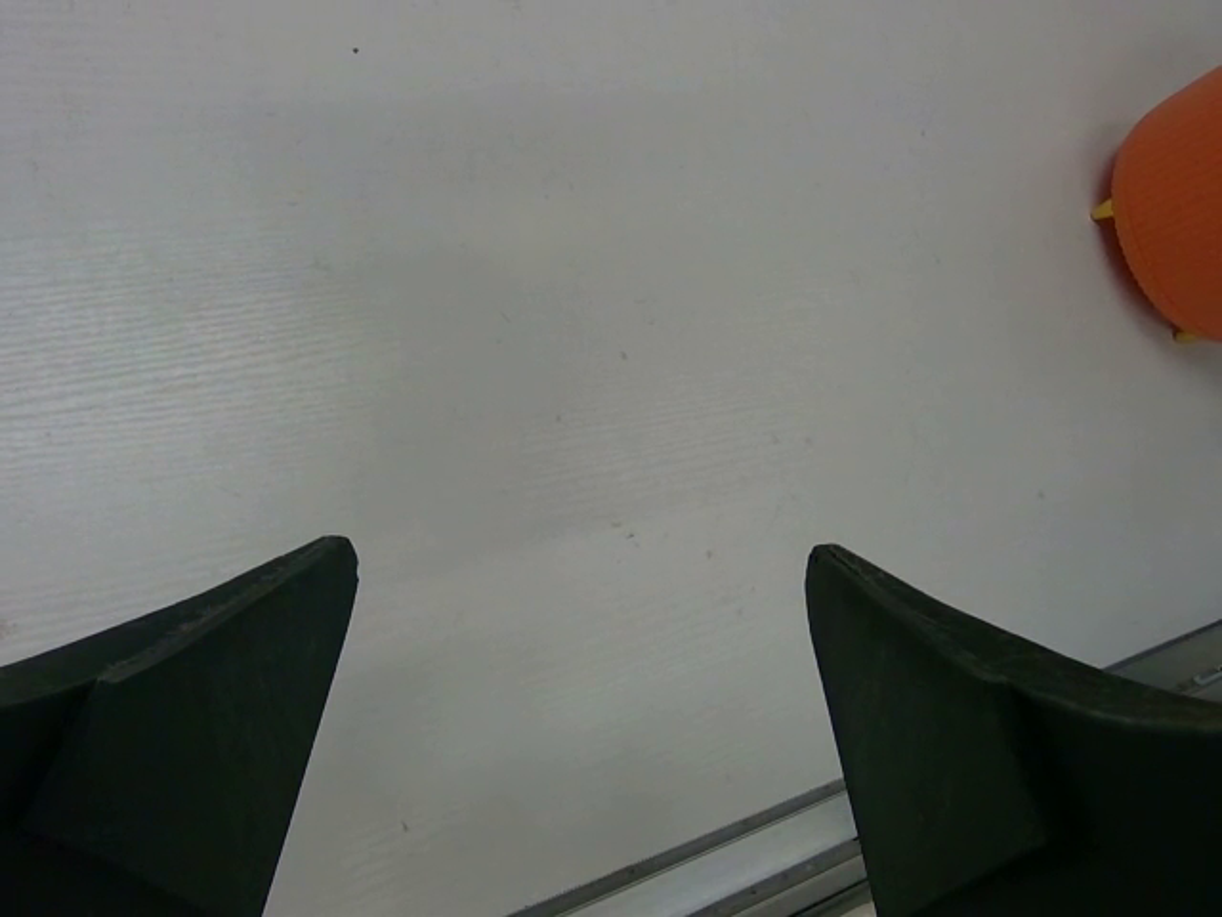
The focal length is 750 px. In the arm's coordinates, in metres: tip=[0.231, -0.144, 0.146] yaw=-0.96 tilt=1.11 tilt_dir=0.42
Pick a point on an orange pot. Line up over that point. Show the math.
Orange pot: at (1165, 205)
Where the gripper would land: (454, 578)
Error right in the picture: about 0.332 m
Error up in the picture: about 0.189 m
Picture right, in the arm's axes = (cos(yaw), sin(yaw)) = (cos(-0.96), sin(-0.96)) = (0.574, -0.819)
Picture up, in the arm's axes = (-sin(yaw), cos(yaw)) = (0.819, 0.574)
Move = error right * picture right + error up * picture up = 0.332 * (0.574, -0.819) + 0.189 * (0.819, 0.574) = (0.345, -0.163) m
New position = tip + move = (0.231, -0.144) + (0.345, -0.163) = (0.576, -0.307) m
Distance to move = sqrt(0.345^2 + (-0.163)^2) = 0.382 m
Lined up before the move (within 0.02 m)? 0.382 >= 0.02, so no
